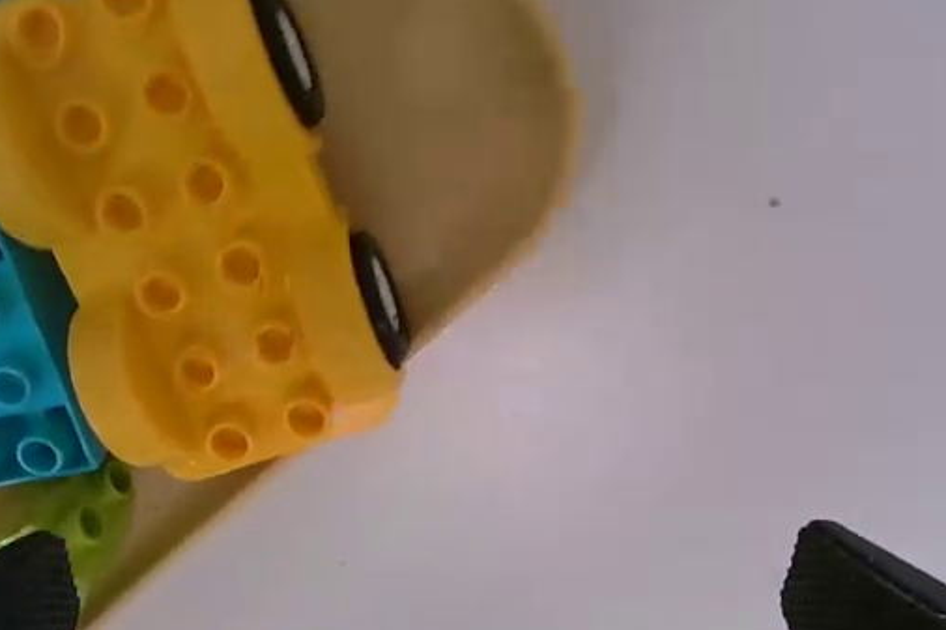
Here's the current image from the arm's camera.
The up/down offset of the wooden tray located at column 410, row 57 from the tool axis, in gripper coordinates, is 53 mm up.
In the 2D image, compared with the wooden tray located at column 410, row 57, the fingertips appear lower.
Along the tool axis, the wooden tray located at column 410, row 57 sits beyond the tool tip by 79 mm.
